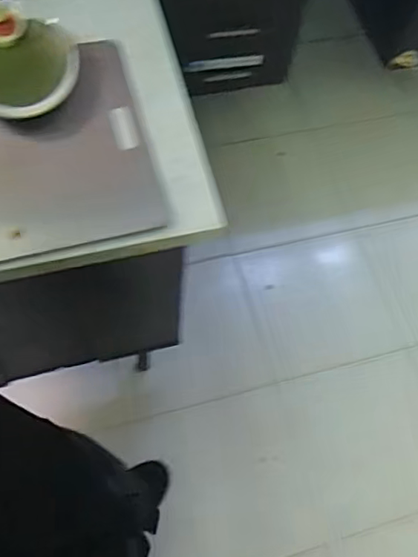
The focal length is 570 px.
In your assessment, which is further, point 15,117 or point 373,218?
point 373,218

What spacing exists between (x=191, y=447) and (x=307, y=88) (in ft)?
4.187

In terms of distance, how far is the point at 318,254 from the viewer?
1.718m

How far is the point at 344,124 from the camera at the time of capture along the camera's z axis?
194.1 cm

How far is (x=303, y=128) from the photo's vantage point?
192.8 cm

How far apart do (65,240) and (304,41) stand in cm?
146.3

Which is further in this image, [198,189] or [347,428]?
[347,428]

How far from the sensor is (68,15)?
995mm

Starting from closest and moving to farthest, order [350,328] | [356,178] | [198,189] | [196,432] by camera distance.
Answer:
[198,189], [196,432], [350,328], [356,178]

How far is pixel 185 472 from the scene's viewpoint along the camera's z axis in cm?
142.7

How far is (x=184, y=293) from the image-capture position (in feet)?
5.444

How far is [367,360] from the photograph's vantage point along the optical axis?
158.0 cm

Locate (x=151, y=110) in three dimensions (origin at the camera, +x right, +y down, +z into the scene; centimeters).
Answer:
(-9.5, -28.2, 94.1)

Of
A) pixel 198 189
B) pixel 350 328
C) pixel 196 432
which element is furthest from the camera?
pixel 350 328

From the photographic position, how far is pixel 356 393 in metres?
1.491

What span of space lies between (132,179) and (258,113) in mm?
1041

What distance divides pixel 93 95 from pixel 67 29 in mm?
125

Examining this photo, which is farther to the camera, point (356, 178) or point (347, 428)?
point (356, 178)

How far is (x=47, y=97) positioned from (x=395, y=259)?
1.200m

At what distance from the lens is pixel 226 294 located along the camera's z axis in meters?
1.657

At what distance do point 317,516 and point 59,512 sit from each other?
1.076 m

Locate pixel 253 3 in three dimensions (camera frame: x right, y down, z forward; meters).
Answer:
(0.111, -0.681, 1.363)

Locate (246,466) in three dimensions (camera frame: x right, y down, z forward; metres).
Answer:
(0.095, 0.472, 1.446)
